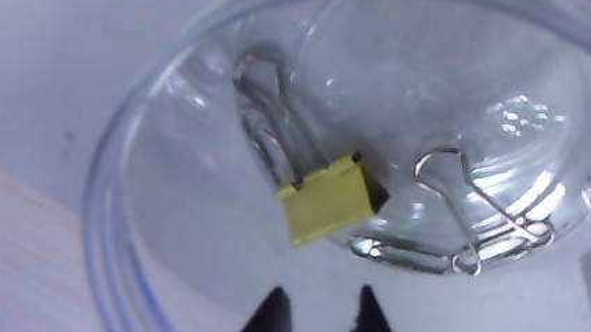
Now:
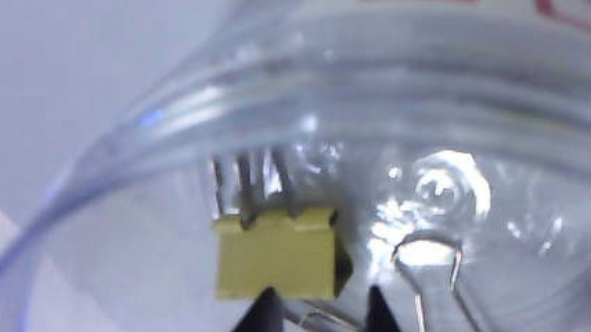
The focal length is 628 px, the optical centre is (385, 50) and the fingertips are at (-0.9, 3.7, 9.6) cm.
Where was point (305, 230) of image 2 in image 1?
[338, 172]
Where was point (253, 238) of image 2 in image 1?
[305, 193]
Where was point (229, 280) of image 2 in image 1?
[298, 230]
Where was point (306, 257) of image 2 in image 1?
[347, 193]
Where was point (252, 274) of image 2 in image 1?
[314, 220]
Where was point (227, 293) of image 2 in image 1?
[299, 241]
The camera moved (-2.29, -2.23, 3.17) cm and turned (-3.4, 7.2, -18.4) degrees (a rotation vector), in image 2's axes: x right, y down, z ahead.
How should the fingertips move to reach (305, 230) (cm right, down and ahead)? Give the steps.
Match in image 1: (338, 172)
Lens distortion: small
Without the rotation = (338, 172) rotated by (3.4, -7.2, 18.4) degrees = (229, 103)
Disparity in y = 103 - 230 = -127 px
Pixels from centre = 103 - 50 = 53 px
Depth = (focal length * move down - pixels from centre * move ahead) / disparity = (628 * (-2.23) - 53 * 3.17) / (-127) = (-1400.44 - 168.01) / (-127) = -1568.45 / (-127) = 12.3 cm
Right of the camera = (x - centre x) * depth / focal length = (305 - 385) * 12.3 / 628 = -1.6 cm
Down from the camera = (y - centre y) * depth / focal length = (230 - 50) * 12.3 / 628 = 3.5 cm
Offset = (right, down, depth) - fingertips = (-1.6, 3.5, 12.3) - (-0.9, 3.7, 9.6) = (-0.7, -0.2, 2.7) cm
Would the fingertips close on that exact spot? no
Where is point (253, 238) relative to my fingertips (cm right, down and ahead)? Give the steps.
Match in image 1: (305, 193)
Lens distortion: small
Without the rotation = (305, 193) rotated by (3.4, -7.2, 18.4) degrees = (189, 113)
Disparity in y = 113 - 238 = -125 px
Pixels from centre = 113 - 50 = 63 px
Depth = (focal length * move down - pixels from centre * move ahead) / disparity = (628 * (-2.23) - 63 * 3.17) / (-125) = (-1400.44 - 199.71) / (-125) = -1600.15 / (-125) = 12.8 cm
Right of the camera = (x - centre x) * depth / focal length = (253 - 385) * 12.8 / 628 = -2.7 cm
Down from the camera = (y - centre y) * depth / focal length = (238 - 50) * 12.8 / 628 = 3.8 cm
Offset = (right, down, depth) - fingertips = (-2.7, 3.8, 12.8) - (-0.9, 3.7, 9.6) = (-1.8, 0.1, 3.2) cm
Would the fingertips close on that exact spot? no
